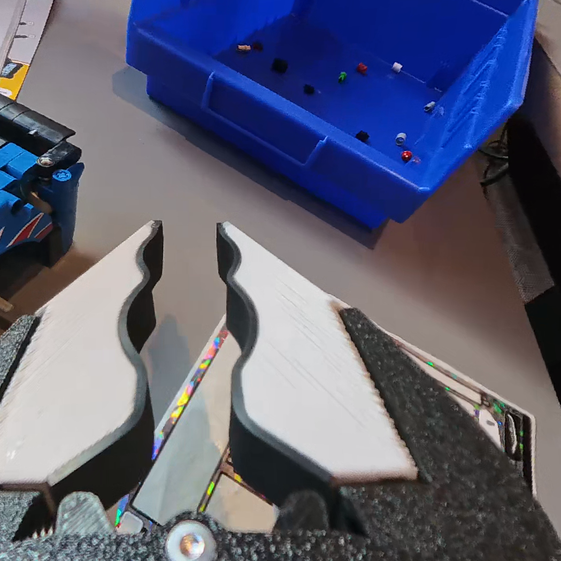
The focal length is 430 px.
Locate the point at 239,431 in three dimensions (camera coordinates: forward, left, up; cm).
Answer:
(7.5, 0.8, -2.6)

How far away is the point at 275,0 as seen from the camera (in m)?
0.42

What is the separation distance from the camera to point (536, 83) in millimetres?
372

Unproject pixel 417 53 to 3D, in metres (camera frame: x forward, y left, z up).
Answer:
(0.462, -0.128, 0.228)

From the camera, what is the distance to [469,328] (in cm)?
27.7

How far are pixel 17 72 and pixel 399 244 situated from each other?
0.28 metres

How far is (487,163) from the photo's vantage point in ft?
1.47

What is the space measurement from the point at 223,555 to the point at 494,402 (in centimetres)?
22.9

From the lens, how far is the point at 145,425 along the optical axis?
7.0 cm

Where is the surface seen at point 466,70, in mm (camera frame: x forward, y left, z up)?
(426, -159, 190)

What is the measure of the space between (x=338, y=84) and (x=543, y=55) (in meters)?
0.15

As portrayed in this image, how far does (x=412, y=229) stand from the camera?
316 millimetres

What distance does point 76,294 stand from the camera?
9.3cm

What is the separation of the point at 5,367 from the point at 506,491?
0.08 meters

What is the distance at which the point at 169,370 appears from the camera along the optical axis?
182 mm

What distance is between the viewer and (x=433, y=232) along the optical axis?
323 millimetres
